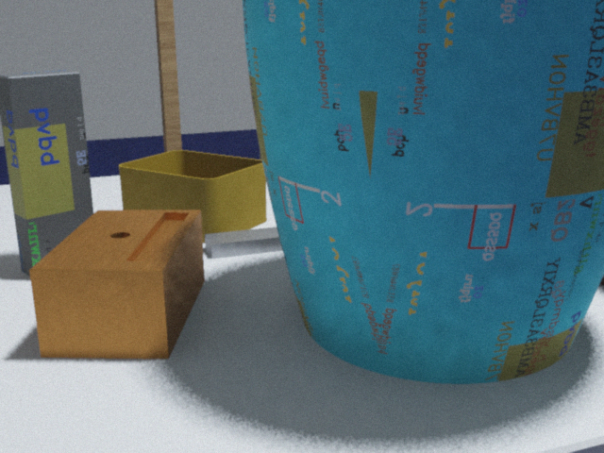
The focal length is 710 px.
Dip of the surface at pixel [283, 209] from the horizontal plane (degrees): 79
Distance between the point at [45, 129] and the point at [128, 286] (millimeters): 147
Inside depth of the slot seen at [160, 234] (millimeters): 5
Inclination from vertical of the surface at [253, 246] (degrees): 0
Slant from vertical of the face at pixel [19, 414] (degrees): 90
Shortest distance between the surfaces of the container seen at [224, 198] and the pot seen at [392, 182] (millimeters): 99
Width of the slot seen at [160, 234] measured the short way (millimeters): 15
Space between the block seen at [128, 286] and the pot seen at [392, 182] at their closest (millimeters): 50
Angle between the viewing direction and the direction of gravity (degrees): 73
